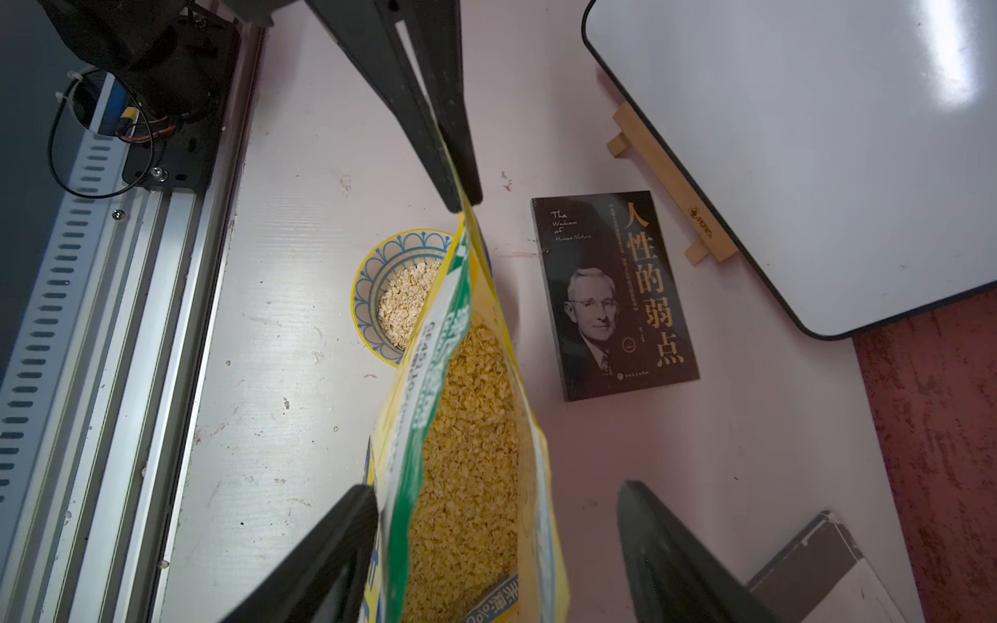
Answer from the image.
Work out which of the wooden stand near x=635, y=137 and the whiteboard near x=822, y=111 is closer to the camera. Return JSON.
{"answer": "whiteboard"}
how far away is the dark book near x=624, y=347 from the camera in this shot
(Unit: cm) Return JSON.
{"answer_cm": 36.3}
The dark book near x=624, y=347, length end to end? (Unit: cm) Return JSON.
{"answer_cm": 20.5}
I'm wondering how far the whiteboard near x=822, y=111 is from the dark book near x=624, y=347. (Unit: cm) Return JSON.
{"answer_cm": 25.0}
